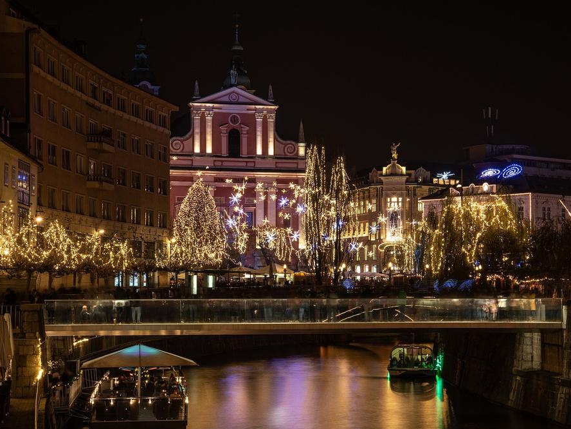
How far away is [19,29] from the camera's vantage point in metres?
79.2

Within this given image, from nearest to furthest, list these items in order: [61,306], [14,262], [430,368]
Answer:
[61,306] < [14,262] < [430,368]

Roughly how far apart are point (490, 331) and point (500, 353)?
7.37 metres

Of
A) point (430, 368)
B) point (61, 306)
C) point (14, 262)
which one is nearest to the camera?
point (61, 306)

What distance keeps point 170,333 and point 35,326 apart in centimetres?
576

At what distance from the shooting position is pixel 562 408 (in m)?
51.3

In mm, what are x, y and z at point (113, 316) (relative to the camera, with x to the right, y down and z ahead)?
(-7357, 4361, 51536)

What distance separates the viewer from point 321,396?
221ft

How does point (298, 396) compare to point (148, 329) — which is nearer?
point (148, 329)

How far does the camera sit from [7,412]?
42.6 metres

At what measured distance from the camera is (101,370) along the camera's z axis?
6603 centimetres

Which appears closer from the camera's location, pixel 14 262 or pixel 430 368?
pixel 14 262

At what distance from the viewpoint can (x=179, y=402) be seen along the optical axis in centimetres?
5211

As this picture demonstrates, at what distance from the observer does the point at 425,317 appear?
52768mm

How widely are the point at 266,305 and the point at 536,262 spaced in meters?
23.8

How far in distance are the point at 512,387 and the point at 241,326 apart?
1495 cm

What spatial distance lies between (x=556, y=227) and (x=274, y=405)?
76.2 feet

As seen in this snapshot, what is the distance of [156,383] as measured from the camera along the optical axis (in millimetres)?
52849

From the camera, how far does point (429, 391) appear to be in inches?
2740

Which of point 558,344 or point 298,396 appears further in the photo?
point 298,396

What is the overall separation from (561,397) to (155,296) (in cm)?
3480

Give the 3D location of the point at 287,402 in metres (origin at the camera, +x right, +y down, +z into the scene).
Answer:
(0.09, 10.11, 64.77)

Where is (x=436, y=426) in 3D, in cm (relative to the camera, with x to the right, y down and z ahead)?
(695, 973, 5501)
